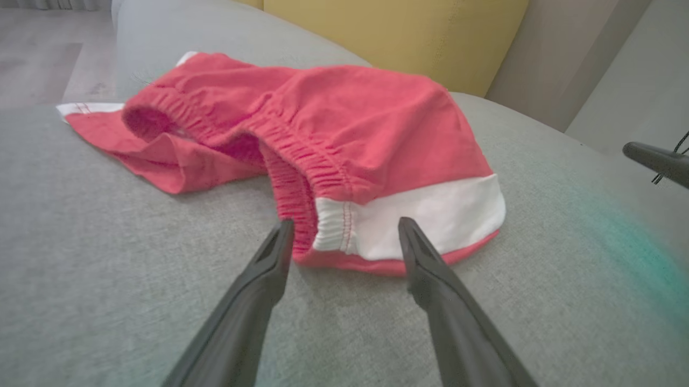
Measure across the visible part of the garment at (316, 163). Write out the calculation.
Physical span ≈ 26.7 cm
Edge pixels: (82, 135), (498, 186)
Span in pixels = √((498 − 82)² + (186 − 135)²) = 419 px
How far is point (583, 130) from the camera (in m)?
0.829
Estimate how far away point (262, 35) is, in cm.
57.5
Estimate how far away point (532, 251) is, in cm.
16.7
